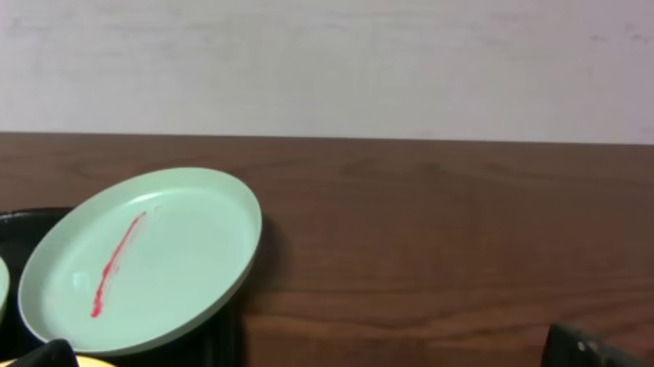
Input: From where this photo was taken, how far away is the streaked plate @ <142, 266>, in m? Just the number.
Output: 0.348
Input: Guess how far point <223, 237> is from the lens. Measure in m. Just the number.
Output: 0.365
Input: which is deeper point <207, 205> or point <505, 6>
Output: point <505, 6>
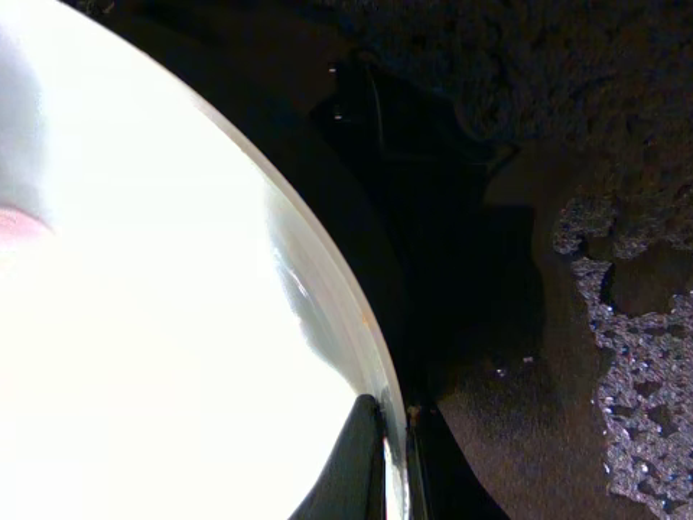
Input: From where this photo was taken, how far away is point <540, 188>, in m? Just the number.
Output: 0.080
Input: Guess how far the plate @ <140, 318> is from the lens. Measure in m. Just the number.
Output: 0.108
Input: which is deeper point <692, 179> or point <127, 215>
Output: point <127, 215>
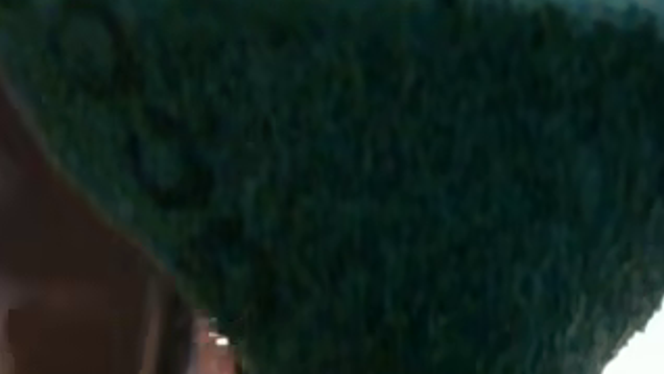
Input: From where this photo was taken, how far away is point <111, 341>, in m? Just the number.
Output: 0.139
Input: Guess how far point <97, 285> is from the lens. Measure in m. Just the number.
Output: 0.134
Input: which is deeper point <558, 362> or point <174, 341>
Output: point <174, 341>
